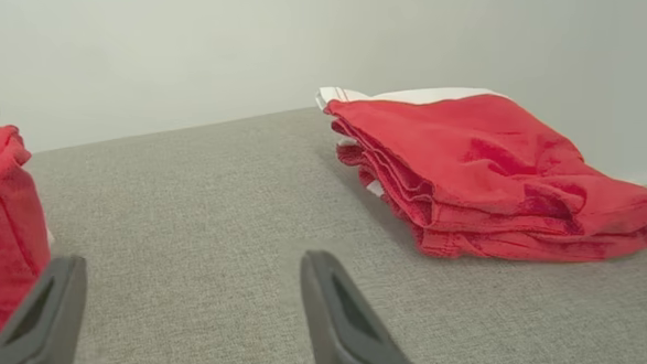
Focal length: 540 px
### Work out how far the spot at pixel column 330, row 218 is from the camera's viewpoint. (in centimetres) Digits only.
34.8

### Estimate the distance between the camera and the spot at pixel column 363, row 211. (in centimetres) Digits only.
35.7

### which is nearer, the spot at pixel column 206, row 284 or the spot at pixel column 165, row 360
spot at pixel column 165, row 360

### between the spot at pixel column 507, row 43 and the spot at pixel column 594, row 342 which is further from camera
spot at pixel column 507, row 43

